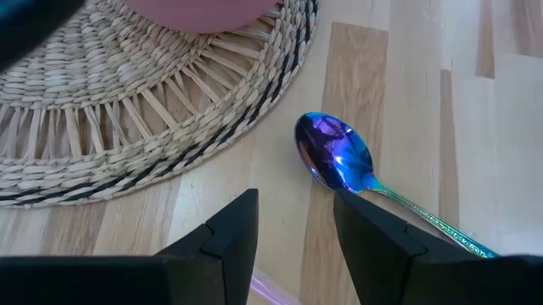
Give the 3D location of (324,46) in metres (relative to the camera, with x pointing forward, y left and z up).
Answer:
(0.212, -0.039, 0.084)

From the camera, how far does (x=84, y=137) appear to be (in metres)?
0.178

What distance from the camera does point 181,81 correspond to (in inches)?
7.63

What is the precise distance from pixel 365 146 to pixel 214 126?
0.101 m

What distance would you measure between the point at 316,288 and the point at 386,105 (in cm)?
13.7

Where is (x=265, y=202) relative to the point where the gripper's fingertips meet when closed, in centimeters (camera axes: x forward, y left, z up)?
(7.0, 1.6, -1.2)

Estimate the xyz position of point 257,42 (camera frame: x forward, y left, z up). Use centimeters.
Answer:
(20.7, 1.2, 8.5)

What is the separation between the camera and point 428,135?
0.654 feet

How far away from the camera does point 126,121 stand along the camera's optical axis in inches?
7.33

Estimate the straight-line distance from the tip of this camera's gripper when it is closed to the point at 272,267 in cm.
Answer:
8.0

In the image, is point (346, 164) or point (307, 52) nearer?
point (346, 164)

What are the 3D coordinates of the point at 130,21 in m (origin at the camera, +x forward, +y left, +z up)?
(0.202, 0.107, 0.100)

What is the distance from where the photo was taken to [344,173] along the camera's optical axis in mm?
170

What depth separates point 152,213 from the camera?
174 mm

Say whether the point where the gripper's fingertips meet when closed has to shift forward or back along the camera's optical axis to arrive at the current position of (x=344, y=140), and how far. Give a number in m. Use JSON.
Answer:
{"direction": "forward", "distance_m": 0.061}

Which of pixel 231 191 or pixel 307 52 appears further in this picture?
pixel 307 52

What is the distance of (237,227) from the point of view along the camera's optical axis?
0.072 m

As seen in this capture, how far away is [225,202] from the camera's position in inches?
7.03

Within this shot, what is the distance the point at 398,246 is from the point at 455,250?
0.012m

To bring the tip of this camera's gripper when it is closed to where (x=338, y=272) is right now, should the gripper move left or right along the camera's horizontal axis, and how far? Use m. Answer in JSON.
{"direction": "right", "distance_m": 0.030}

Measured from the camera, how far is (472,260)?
43 mm

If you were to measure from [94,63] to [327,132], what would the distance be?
16.9 cm

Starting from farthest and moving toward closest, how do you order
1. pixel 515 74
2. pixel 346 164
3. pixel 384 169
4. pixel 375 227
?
pixel 515 74, pixel 384 169, pixel 346 164, pixel 375 227

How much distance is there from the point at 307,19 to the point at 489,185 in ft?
0.592

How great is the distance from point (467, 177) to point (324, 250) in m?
0.117

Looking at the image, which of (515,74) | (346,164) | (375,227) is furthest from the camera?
(515,74)

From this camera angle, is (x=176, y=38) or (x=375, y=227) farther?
(x=176, y=38)
